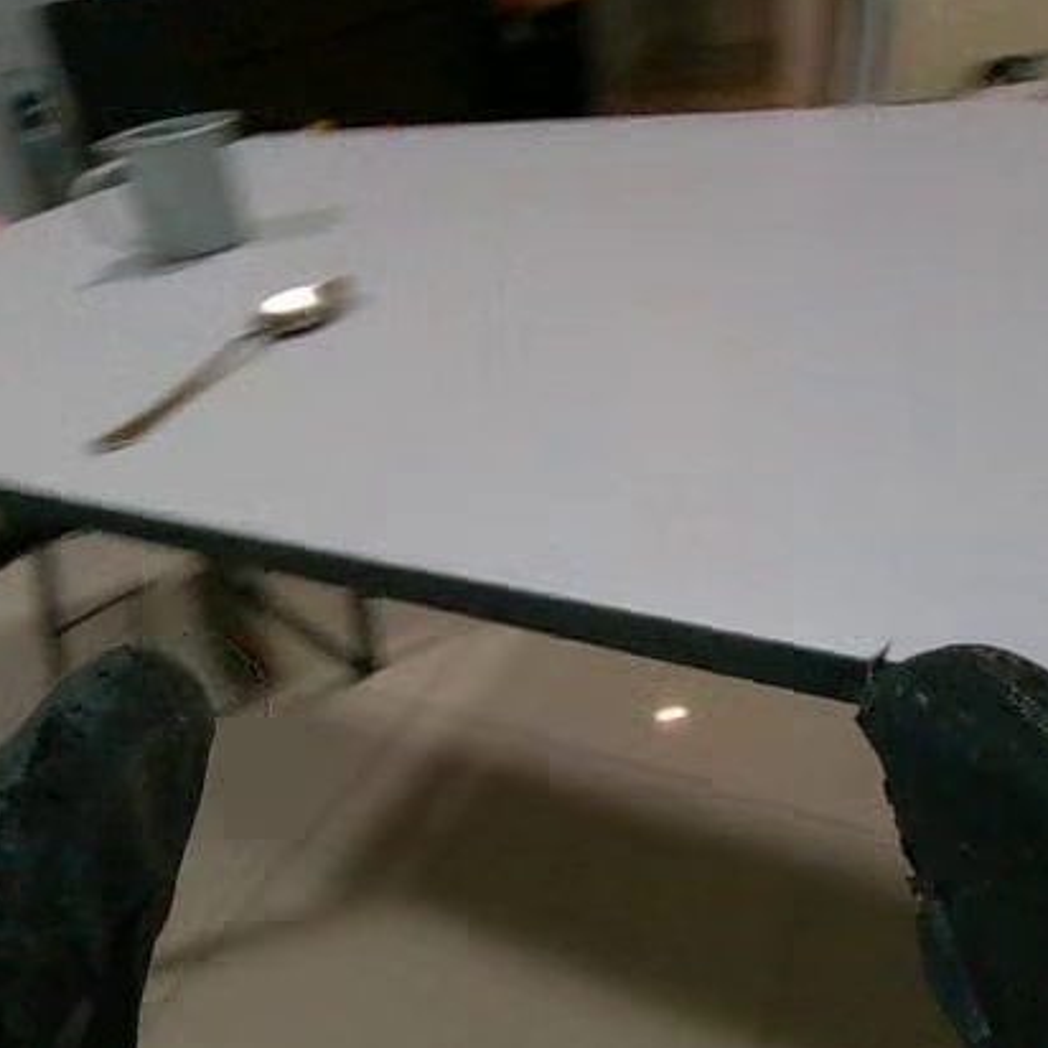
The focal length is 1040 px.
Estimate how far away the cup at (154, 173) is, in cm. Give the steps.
True size ≈ 8.4 cm
Edges: (152, 123), (158, 257)
Size in the image = √((158 − 152)² + (257 − 123)²) = 134 px
Distance from the camera = focal length × true size ÷ size in the image = 1040 × 8.4 ÷ 134 = 65.2 cm
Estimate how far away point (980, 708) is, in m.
0.083
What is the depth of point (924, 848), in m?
0.092
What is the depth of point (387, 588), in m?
0.326
